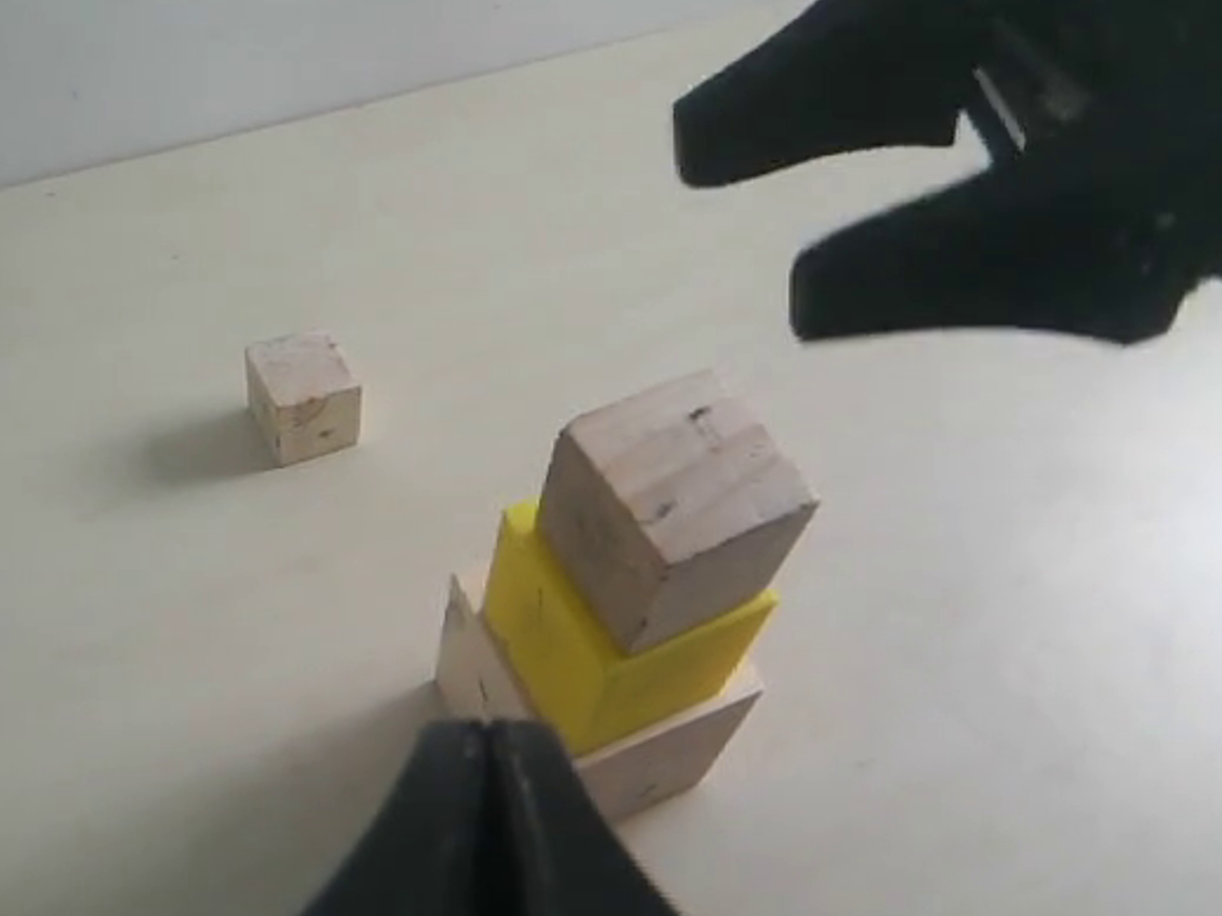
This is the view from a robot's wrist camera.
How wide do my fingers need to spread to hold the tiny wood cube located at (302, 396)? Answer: 4.9 cm.
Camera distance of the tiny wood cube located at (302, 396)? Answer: 49.0 cm.
